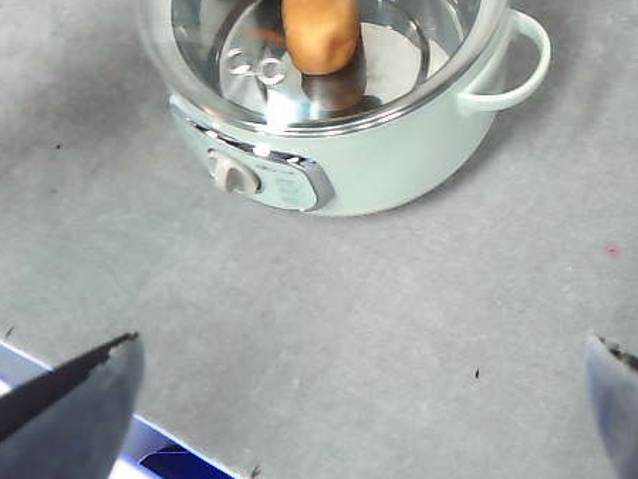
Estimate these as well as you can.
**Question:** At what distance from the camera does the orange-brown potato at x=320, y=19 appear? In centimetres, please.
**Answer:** 42.1cm

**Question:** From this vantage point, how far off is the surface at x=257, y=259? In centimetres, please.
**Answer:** 49.6cm

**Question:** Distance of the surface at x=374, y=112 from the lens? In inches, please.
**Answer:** 14.6in

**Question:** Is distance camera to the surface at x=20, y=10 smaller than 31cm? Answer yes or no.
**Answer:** no

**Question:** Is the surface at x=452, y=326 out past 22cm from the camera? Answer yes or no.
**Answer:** yes

